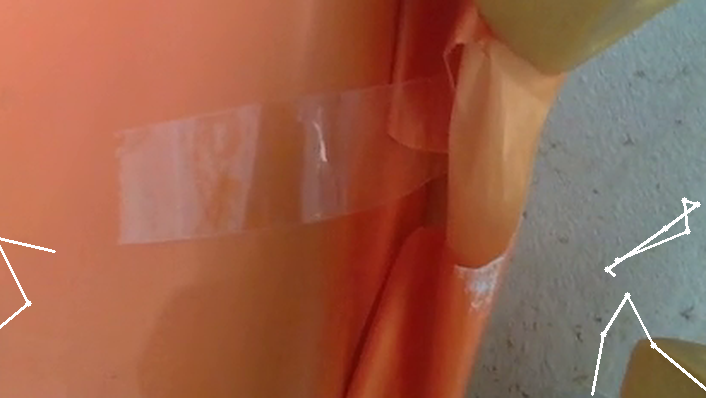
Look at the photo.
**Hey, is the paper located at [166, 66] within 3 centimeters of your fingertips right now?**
Nope.

